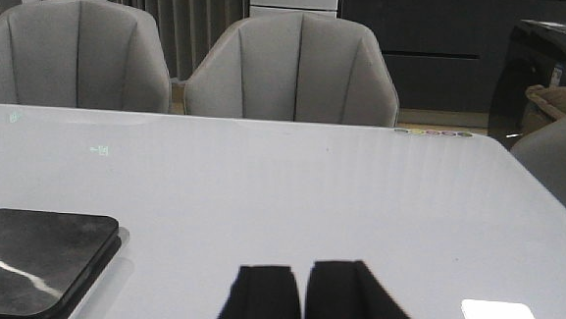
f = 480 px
Q: how far are the fingertips from the scale near (x=35, y=286), in cm? Number only.
Answer:
31.4
